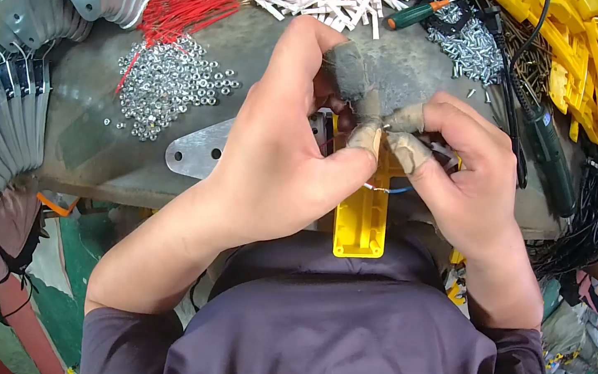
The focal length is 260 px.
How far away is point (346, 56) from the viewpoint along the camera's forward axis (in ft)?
0.337

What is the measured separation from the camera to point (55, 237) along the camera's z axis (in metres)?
0.997

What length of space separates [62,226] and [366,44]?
169.9 centimetres

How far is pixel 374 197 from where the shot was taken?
0.213m

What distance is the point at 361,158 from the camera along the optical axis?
123mm

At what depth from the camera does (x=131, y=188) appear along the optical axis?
0.213m

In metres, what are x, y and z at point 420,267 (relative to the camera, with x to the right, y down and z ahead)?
(0.146, 0.094, 0.270)

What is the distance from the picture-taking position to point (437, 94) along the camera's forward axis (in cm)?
13.1

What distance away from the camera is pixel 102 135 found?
0.653 feet

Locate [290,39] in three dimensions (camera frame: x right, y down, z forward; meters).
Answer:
(-0.003, -0.062, 0.095)

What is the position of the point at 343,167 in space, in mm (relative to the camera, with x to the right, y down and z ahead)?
(22, -9, 123)

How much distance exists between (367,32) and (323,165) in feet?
0.534

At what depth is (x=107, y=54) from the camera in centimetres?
18.5

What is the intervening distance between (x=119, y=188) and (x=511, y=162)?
31.6 cm

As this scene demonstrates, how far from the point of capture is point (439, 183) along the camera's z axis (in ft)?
0.431

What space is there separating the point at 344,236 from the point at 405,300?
0.261ft

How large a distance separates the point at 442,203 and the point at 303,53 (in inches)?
4.33
